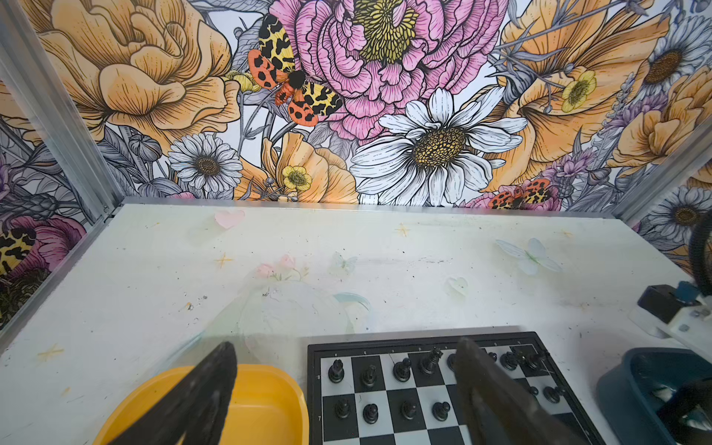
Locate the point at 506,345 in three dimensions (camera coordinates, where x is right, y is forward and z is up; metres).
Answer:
(0.214, 0.335, -0.164)

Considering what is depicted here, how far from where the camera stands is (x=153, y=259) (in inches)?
15.34

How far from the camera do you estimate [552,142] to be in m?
0.520

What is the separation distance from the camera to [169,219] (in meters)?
0.452

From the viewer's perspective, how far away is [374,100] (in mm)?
433

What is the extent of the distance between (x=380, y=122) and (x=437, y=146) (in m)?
0.130

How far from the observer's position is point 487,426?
82 mm

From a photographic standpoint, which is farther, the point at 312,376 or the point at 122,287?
the point at 122,287

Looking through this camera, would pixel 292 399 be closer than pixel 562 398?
Yes

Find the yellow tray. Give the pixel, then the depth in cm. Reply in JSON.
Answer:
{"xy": [265, 404], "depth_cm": 26.3}

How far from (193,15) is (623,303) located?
80.6cm

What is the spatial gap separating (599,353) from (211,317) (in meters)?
0.553

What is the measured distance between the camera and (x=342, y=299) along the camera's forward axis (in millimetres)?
377

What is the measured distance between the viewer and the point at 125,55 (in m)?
0.361

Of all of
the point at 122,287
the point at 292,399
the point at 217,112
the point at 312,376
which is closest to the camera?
the point at 292,399

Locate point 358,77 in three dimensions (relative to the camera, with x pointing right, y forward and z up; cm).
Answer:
(1.9, 40.7, 20.8)

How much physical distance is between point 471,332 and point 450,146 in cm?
32.2

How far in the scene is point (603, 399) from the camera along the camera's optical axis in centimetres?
30.3
